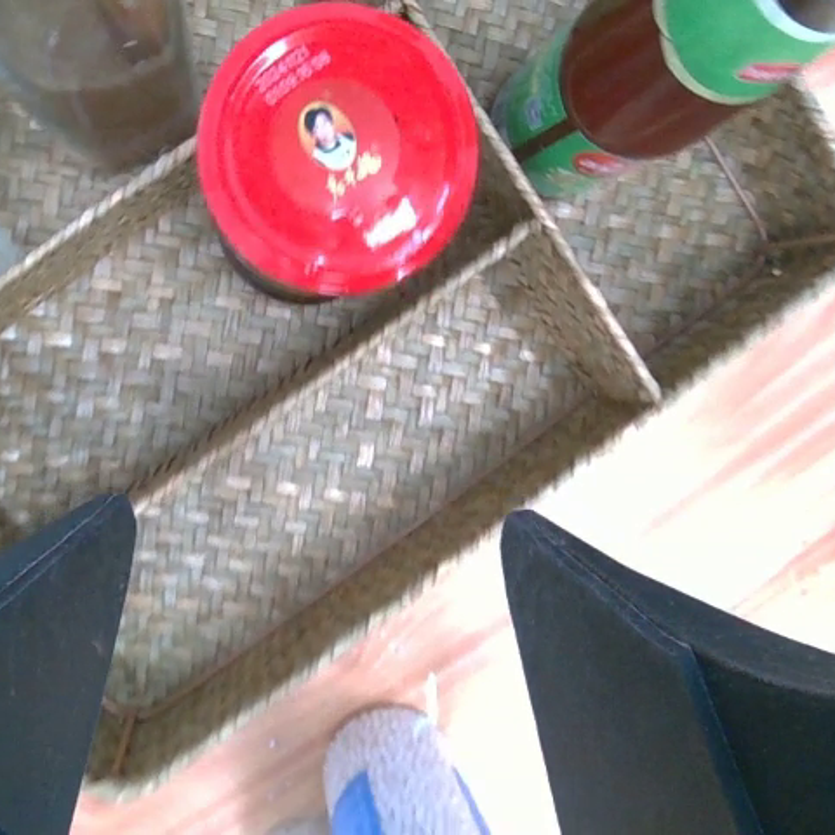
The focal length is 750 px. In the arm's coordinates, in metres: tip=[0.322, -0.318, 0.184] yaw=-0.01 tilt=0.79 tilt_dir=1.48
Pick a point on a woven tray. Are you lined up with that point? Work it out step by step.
Woven tray: pixel (301, 430)
Spot straight below the gripper: (285, 436)
Gap right in the image ≈ 0.006 m
Gap up in the image ≈ 0.002 m
Image right, in the arm's axes = (cos(yaw), sin(yaw)) = (cos(-0.01), sin(-0.01)) = (1.000, -0.010)
Image up, in the arm's axes = (-sin(yaw), cos(yaw)) = (0.010, 1.000)
Move = gap right · image right + gap up · image up = 0.006 · (1.000, -0.010) + 0.002 · (0.010, 1.000) = (0.006, 0.002) m
Goal = tip + move = (0.322, -0.318) + (0.006, 0.002) = (0.328, -0.316) m
Distance to move = √(0.006² + 0.002²) = 0.006 m
Lined up (within 0.02 m)? 0.006 < 0.02, so yes
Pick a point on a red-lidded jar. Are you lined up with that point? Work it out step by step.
Red-lidded jar: pixel (338, 131)
Spot straight below the gripper: (285, 436)
Gap right in the image ≈ 0.005 m
Gap up in the image ≈ 0.083 m
Image right, in the arm's axes = (cos(yaw), sin(yaw)) = (cos(-0.01), sin(-0.01)) = (1.000, -0.010)
Image up, in the arm's axes = (-sin(yaw), cos(yaw)) = (0.010, 1.000)
Move = gap right · image right + gap up · image up = 0.005 · (1.000, -0.010) + 0.083 · (0.010, 1.000) = (0.006, 0.083) m
Goal = tip + move = (0.322, -0.318) + (0.006, 0.083) = (0.328, -0.235) m
Distance to move = √(0.006² + 0.083²) = 0.083 m
Lined up (within 0.02 m)? 0.083 ≥ 0.02, so no
